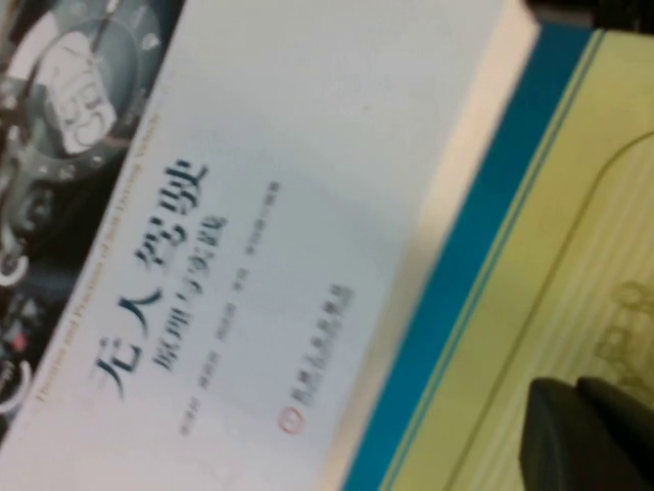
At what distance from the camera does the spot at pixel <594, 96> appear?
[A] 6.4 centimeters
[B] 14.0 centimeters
[B]

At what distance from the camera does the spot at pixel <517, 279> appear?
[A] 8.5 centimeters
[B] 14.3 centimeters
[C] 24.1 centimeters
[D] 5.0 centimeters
[B]

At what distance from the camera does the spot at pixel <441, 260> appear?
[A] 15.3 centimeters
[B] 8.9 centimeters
[A]

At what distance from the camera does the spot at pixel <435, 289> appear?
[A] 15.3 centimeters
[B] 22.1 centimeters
[A]

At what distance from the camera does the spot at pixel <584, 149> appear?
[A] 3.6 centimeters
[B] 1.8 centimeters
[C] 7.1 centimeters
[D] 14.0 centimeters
[D]

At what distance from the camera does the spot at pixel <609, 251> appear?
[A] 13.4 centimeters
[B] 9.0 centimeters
[A]

